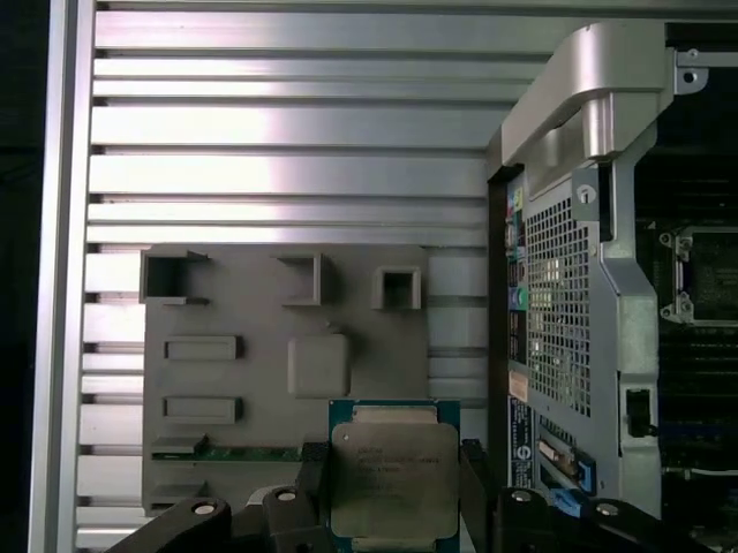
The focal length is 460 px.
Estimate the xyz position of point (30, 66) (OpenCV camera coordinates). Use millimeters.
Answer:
(-901, -577, 1214)

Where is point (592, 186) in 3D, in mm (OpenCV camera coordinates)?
(103, -44, 208)

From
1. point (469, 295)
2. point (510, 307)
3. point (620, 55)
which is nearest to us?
point (620, 55)

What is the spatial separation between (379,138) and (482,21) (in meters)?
0.13

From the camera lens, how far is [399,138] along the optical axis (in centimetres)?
36.6

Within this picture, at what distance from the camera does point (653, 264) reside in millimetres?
341

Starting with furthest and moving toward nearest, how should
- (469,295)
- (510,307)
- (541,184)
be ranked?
(469,295) → (510,307) → (541,184)

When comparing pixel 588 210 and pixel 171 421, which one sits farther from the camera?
pixel 171 421

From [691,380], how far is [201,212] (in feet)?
1.30

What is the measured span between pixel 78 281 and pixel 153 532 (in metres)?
0.33

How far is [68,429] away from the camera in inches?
14.02

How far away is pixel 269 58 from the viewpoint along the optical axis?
0.37 meters

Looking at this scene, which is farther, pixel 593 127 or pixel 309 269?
pixel 309 269

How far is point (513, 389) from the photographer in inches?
13.00

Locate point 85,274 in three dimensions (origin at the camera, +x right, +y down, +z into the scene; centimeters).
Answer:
(-22.5, -0.5, 36.4)

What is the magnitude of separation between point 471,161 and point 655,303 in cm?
20.8

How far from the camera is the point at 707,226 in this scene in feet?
1.12

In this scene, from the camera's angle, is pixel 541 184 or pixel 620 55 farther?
pixel 541 184

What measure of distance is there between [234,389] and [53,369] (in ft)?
0.49

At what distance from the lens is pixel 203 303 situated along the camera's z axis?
0.35 m

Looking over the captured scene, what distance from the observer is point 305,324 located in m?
0.35

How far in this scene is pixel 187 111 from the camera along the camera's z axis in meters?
0.37

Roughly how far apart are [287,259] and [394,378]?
122 millimetres
